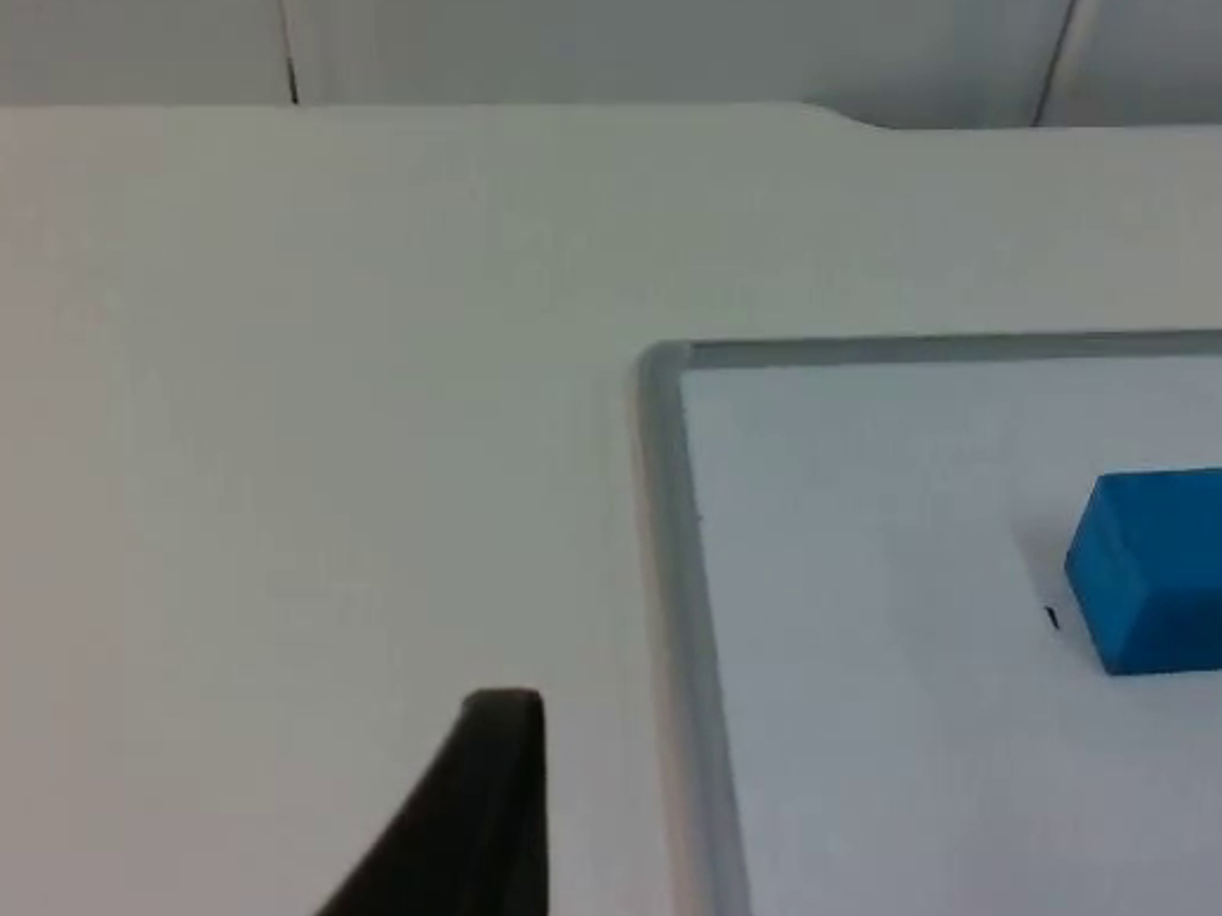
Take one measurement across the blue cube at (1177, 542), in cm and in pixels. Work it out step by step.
Real span: about 6.8 cm
Endpoints: (1173, 469), (1185, 671)
Span in the image = sqrt((1185 - 1173)^2 + (671 - 469)^2) = 202 px
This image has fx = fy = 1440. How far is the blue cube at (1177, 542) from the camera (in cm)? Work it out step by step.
Depth = focal length * real span / span in the image = 1440 * 6.8 / 202 = 48.5 cm
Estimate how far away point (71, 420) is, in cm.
56.4
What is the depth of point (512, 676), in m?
0.486
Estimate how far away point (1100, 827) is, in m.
0.455
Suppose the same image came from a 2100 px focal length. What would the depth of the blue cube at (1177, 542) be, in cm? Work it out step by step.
Depth = focal length * real span / span in the image = 2100 * 6.8 / 202 = 70.7 cm
